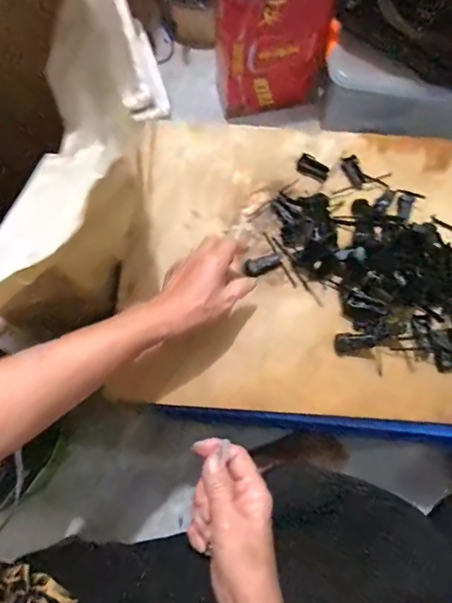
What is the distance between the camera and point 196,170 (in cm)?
56.9

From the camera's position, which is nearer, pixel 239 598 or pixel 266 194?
pixel 239 598

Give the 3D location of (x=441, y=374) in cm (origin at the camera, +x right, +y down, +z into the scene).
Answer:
(25.7, 8.8, 49.4)

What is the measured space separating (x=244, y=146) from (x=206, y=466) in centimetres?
43.3

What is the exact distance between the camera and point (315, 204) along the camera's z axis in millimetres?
544

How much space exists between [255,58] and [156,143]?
411 mm

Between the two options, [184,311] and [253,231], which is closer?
[184,311]

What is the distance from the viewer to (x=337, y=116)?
79.1 centimetres

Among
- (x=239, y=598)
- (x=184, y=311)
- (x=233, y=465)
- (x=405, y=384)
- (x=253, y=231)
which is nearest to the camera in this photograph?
(x=239, y=598)

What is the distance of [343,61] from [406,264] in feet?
1.862

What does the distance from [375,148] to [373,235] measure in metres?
0.136

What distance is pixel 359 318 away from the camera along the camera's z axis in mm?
504

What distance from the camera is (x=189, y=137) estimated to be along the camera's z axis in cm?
58.6

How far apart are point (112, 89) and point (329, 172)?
0.457m

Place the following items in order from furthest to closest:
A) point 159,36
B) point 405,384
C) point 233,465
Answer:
point 159,36 → point 405,384 → point 233,465

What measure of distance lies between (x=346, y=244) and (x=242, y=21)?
52.2 cm

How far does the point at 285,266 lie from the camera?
1.743 ft

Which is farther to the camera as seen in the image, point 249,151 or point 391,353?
point 249,151

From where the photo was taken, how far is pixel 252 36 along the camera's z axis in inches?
31.21

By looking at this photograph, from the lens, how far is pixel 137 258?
0.528 m

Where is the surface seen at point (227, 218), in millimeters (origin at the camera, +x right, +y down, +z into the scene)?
(2, -110, 552)

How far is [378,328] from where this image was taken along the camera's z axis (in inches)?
19.52

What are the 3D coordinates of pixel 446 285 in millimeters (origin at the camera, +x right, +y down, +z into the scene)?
(272, -19, 511)
